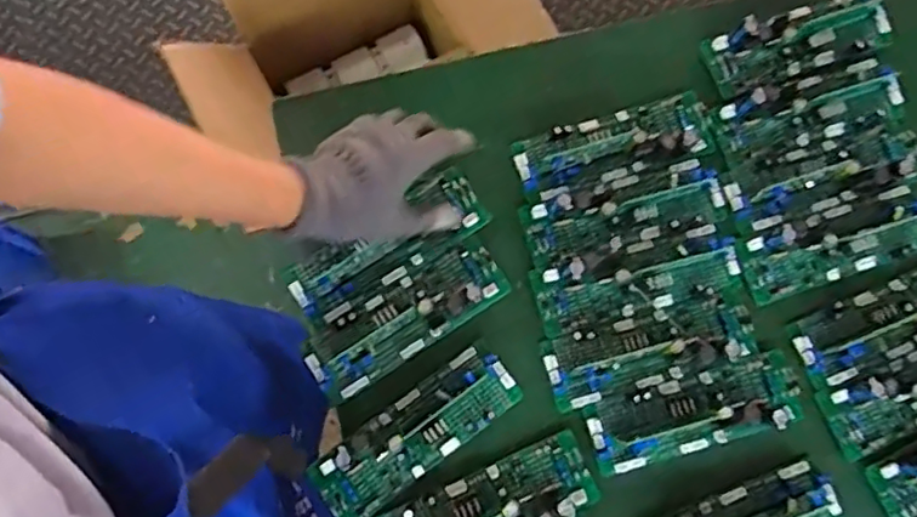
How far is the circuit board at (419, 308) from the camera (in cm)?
57.5
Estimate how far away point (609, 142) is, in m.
0.60
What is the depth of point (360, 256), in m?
0.57
